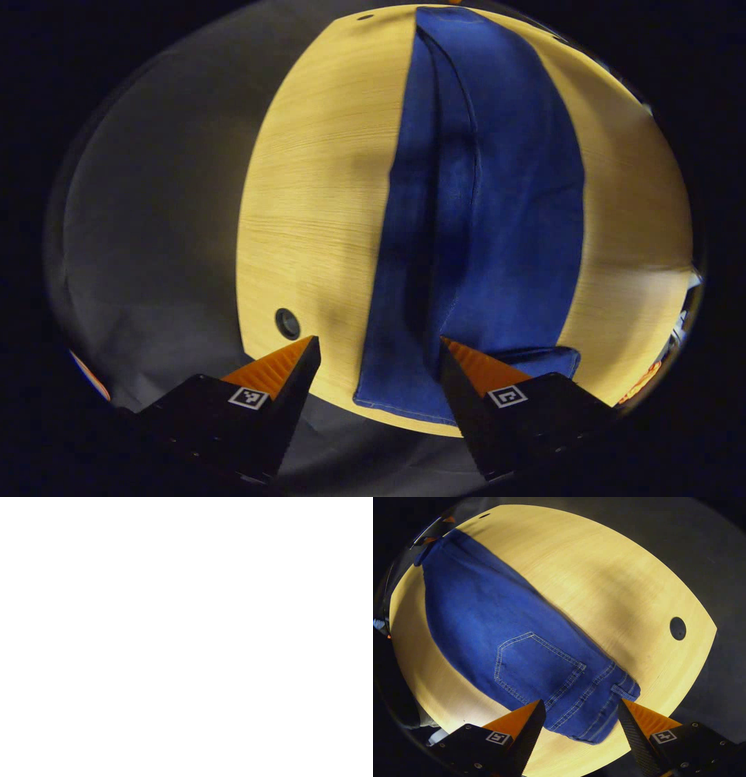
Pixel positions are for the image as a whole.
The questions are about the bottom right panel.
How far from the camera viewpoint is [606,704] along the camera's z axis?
0.211 meters

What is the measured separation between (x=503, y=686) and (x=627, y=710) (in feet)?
0.622

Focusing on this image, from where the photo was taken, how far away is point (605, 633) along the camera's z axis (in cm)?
24.2

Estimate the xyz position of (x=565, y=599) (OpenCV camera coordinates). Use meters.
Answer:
(0.010, -0.079, 0.254)

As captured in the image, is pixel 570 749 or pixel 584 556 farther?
pixel 584 556

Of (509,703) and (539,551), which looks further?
(539,551)

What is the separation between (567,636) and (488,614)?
0.143 m

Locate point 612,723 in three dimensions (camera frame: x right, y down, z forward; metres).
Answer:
(0.092, 0.182, 0.206)

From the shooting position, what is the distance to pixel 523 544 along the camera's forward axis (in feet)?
0.898

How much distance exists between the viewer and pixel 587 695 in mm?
213

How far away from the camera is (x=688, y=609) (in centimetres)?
24.5

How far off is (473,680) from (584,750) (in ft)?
0.910

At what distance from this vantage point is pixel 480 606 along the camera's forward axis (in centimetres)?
22.5

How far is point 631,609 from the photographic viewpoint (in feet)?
0.823

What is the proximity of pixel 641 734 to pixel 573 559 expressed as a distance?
0.335m

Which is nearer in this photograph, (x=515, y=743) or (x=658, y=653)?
(x=515, y=743)

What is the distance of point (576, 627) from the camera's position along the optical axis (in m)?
0.238

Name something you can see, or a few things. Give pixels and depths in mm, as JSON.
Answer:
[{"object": "back pocket", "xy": [533, 666], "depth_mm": 218}]
